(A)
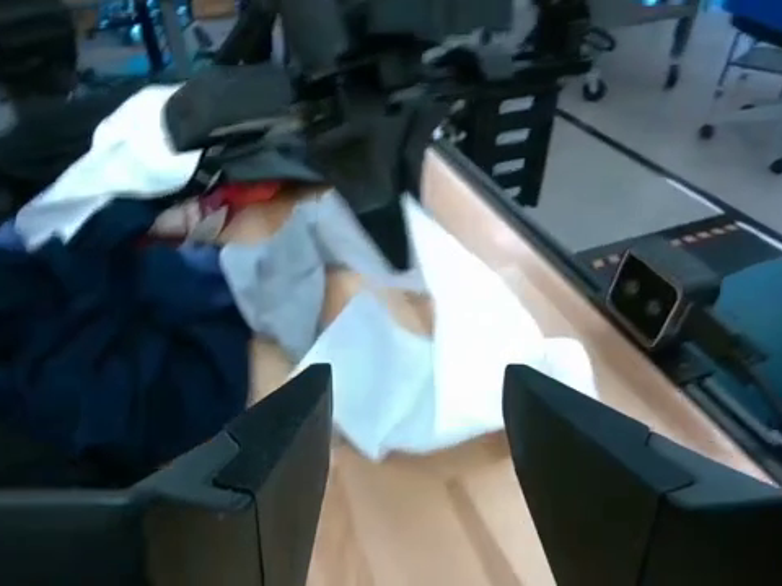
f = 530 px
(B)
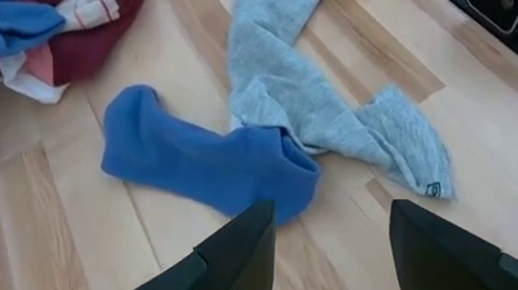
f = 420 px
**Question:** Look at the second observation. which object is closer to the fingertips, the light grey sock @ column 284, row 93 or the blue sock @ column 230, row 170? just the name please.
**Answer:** The blue sock.

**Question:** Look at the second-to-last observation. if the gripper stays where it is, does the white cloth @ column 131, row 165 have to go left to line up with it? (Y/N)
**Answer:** N.

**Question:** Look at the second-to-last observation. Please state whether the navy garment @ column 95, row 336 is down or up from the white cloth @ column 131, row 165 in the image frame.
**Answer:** Down.

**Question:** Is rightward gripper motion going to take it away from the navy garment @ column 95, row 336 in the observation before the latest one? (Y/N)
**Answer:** Y.

